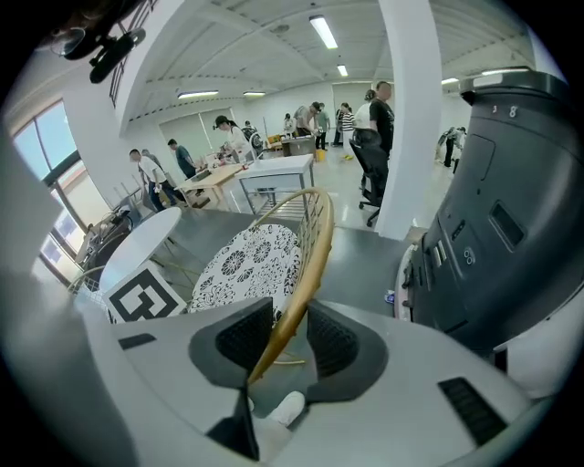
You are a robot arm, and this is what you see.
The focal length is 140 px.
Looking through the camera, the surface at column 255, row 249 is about 490 millimeters away.
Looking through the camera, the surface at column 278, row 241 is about 459 millimeters away.
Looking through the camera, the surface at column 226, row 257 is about 495 millimeters away.
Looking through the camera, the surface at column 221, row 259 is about 491 millimeters away.
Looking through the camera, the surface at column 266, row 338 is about 95 millimeters away.
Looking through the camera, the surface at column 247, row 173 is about 1232 millimeters away.
